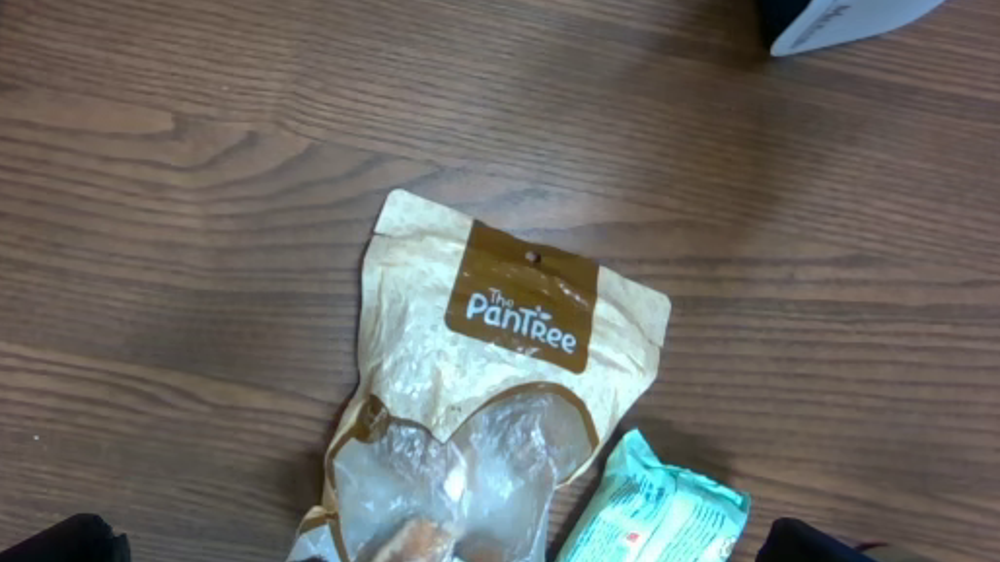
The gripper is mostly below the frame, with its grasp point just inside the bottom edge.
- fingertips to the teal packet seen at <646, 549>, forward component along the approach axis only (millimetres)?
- around 155 millimetres
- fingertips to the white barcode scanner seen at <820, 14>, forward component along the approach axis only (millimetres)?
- around 256 millimetres
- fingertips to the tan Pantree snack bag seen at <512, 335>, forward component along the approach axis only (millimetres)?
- around 185 millimetres
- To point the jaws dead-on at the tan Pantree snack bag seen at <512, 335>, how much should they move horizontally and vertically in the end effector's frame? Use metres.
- right: 0.041 metres, down: 0.055 metres
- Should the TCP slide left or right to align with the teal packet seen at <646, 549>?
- right
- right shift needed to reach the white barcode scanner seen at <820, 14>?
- yep
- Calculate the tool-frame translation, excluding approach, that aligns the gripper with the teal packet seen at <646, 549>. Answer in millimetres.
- right: 108 millimetres, down: 155 millimetres
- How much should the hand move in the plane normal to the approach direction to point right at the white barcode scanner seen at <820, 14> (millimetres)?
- right: 185 millimetres, up: 76 millimetres
